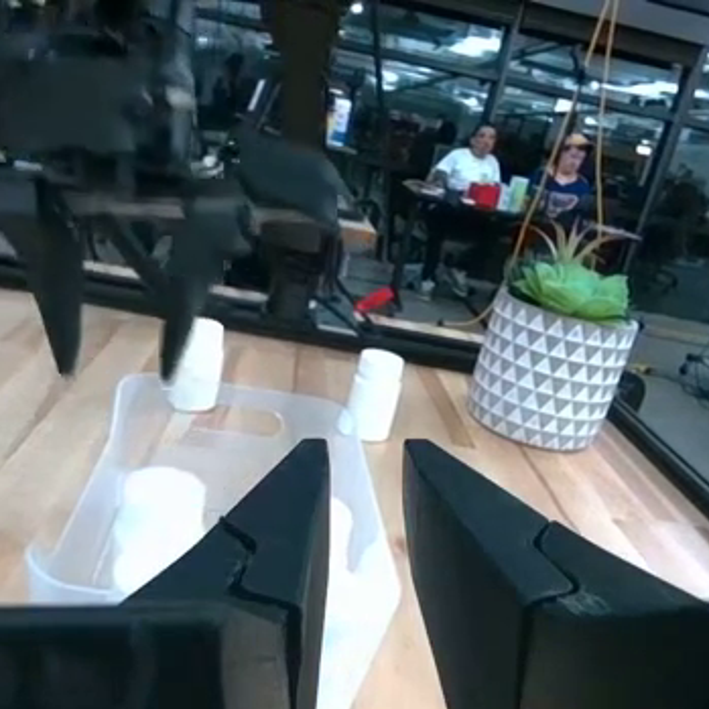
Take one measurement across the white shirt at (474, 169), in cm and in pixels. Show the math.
Physical size: about 34.1 cm
Edge pixels: (433, 169), (498, 169)
Apparent size = 498 - 433 = 65 px
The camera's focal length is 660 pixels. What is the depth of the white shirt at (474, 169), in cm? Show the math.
Depth = focal length * physical size / apparent size = 660 * 34.1 / 65 = 346.2 cm
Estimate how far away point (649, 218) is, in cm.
390.9
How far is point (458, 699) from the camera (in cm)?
8.2
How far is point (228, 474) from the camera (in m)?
0.446
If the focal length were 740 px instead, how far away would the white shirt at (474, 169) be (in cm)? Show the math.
Depth = focal length * physical size / apparent size = 740 * 34.1 / 65 = 388.2 cm
